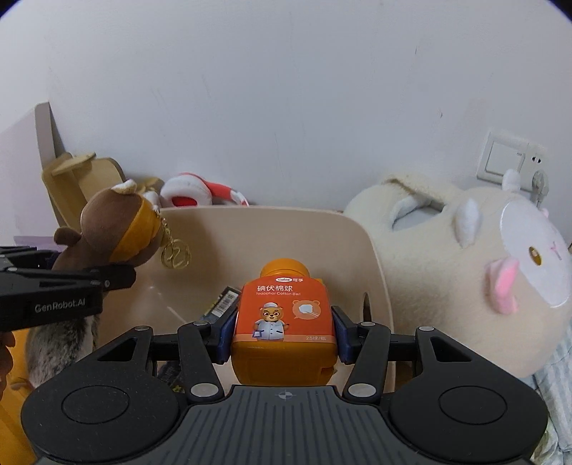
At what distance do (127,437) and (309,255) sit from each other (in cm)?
23.3

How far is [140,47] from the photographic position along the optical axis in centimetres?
26.1

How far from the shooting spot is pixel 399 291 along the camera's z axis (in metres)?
0.197

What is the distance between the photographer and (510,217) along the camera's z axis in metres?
0.183

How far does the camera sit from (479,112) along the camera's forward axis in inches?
10.55

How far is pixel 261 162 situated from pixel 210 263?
0.604 ft

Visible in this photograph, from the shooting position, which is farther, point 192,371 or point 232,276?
point 232,276

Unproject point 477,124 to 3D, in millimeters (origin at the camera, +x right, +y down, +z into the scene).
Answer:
(277, -184, 281)

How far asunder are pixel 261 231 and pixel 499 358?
23.7 centimetres

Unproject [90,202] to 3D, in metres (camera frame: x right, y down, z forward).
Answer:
(-0.148, -0.037, 0.161)

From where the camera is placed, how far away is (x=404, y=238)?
0.220 m

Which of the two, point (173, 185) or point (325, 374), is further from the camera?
point (173, 185)

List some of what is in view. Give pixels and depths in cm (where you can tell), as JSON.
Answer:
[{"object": "orange bottle", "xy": [284, 322], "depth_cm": 11.2}, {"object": "white switch plate", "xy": [508, 157]}]

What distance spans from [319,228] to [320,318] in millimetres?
136

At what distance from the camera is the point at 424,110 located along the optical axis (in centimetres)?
29.1

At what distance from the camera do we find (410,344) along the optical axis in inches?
3.34

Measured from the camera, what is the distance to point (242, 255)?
0.277m

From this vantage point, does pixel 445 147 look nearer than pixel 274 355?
No
